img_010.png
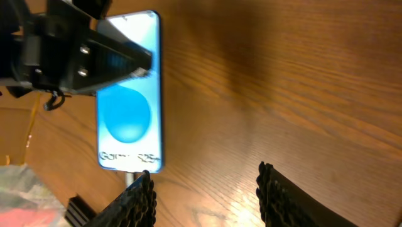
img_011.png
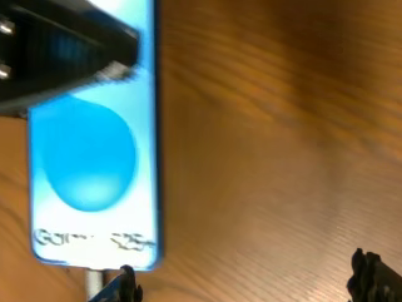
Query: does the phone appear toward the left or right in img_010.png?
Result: Left.
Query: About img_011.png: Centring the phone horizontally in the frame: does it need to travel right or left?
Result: Right.
